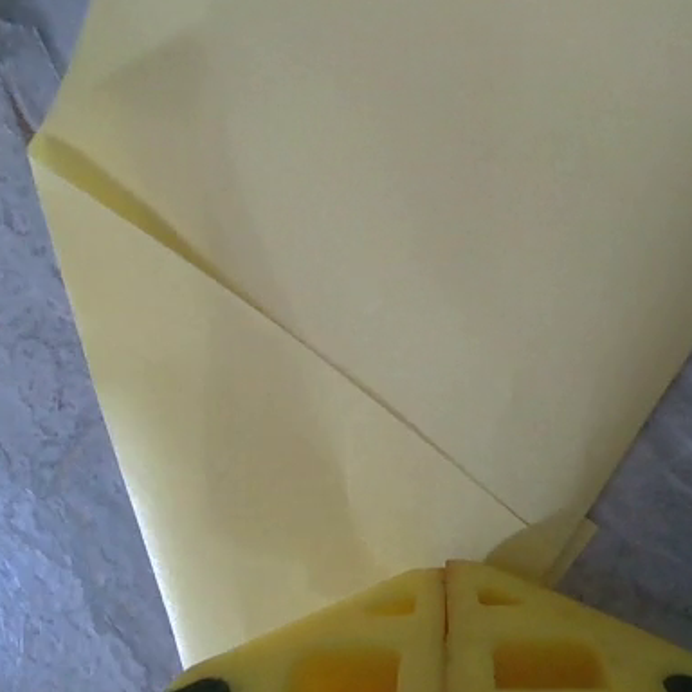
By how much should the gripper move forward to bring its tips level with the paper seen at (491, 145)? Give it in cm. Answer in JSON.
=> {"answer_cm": 1.7}
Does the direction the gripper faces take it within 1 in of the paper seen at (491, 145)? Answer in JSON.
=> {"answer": false}
